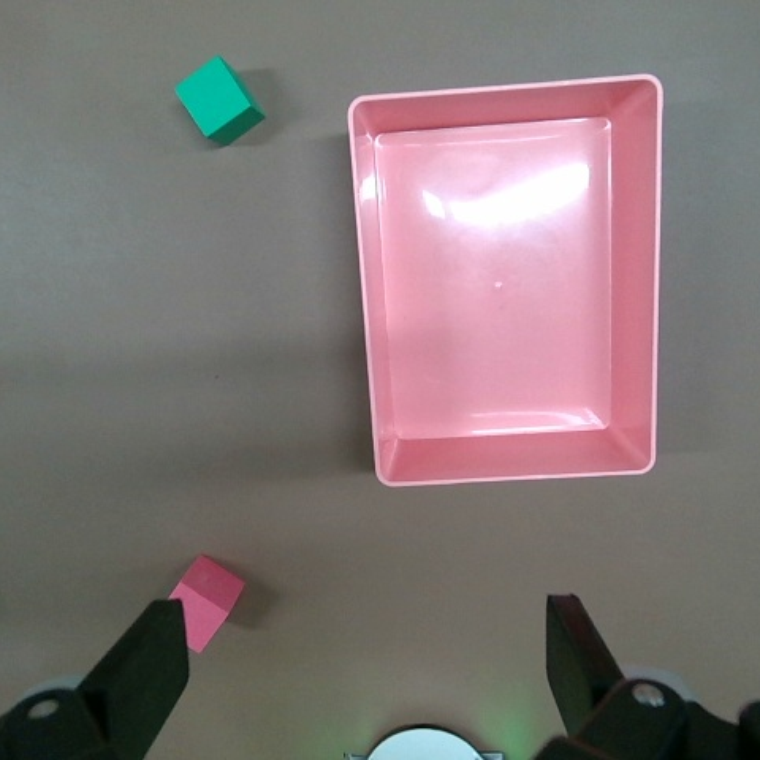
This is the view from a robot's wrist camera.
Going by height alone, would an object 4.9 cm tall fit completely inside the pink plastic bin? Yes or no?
yes

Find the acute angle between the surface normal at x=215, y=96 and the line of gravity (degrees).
approximately 2°

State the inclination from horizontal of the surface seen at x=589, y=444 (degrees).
approximately 85°

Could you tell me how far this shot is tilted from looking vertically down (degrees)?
approximately 14°

